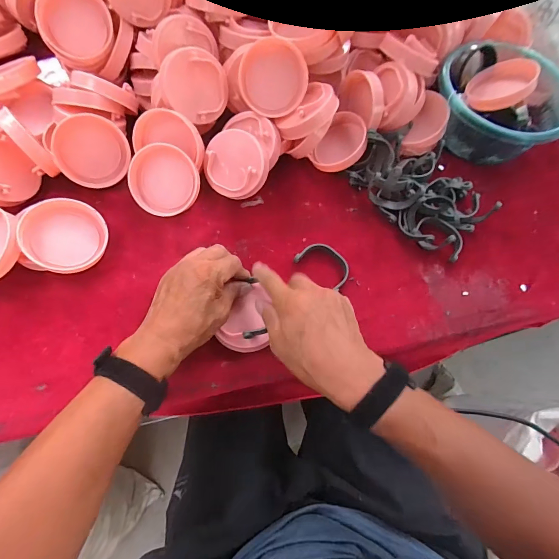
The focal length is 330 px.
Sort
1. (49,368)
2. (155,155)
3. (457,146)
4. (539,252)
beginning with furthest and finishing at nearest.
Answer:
(457,146)
(539,252)
(155,155)
(49,368)

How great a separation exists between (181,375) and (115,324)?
105 mm

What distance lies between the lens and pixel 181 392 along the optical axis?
1.248 ft

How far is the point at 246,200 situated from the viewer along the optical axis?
0.49 metres

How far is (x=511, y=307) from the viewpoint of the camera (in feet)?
1.51

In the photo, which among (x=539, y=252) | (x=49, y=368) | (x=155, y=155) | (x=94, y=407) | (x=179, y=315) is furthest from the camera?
(x=539, y=252)

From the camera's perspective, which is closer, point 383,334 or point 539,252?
point 383,334

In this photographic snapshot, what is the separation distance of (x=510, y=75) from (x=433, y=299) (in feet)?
1.22

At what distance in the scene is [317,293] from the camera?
0.33 metres

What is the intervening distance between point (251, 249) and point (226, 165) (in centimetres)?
12.1

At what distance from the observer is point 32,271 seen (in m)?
0.41

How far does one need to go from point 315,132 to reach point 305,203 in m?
0.10

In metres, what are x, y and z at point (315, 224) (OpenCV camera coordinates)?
(0.054, -0.081, 0.490)

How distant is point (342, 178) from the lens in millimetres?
518

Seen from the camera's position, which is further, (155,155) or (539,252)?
(539,252)

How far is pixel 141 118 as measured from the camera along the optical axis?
443 millimetres

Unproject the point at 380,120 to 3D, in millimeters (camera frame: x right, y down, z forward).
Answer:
(153, -240, 495)

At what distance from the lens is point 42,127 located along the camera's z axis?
1.530 feet

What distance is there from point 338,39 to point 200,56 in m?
0.19

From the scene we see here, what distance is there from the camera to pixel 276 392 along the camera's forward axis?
0.46m

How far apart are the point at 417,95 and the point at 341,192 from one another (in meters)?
0.18

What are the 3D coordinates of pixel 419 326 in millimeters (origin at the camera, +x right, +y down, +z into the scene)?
(188, 64, 441)

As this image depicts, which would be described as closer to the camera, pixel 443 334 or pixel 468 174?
pixel 443 334
